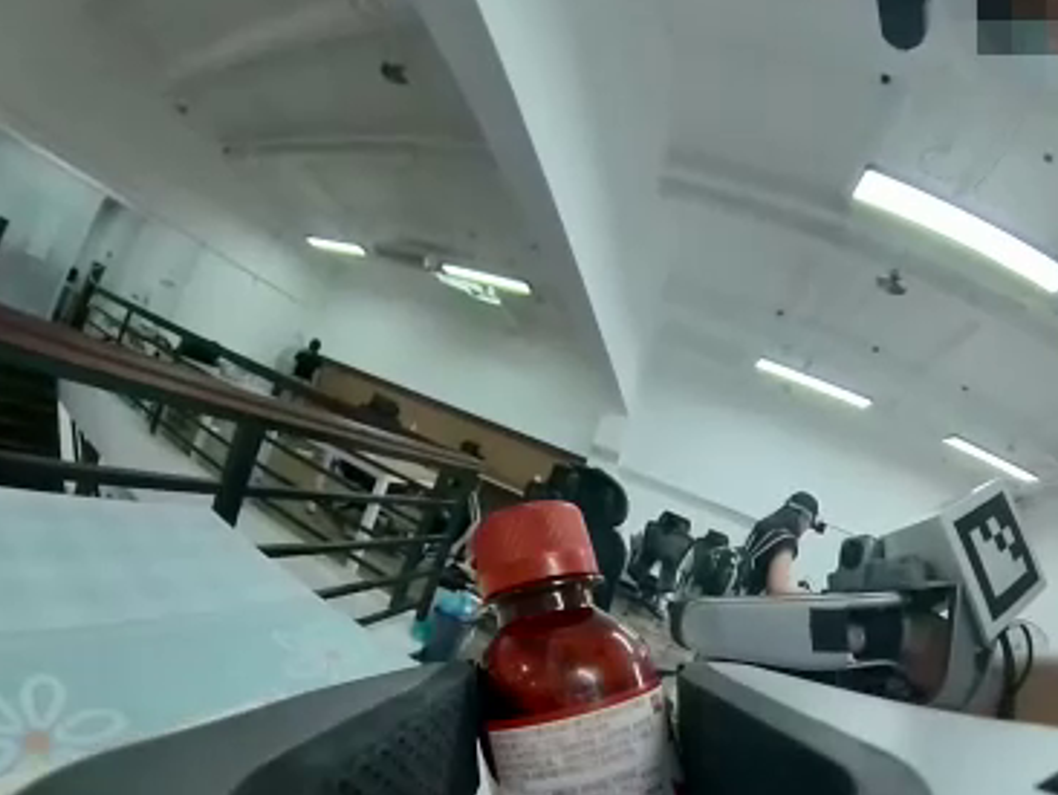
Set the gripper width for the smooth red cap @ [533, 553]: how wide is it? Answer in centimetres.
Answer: 1.8 cm
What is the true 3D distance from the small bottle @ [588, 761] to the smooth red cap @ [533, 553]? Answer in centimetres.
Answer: 4.6 cm
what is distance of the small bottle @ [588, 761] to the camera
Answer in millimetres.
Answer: 79 mm
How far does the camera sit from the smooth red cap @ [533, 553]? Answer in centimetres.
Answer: 9.8 cm
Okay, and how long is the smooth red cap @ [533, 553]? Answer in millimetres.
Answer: 29 mm
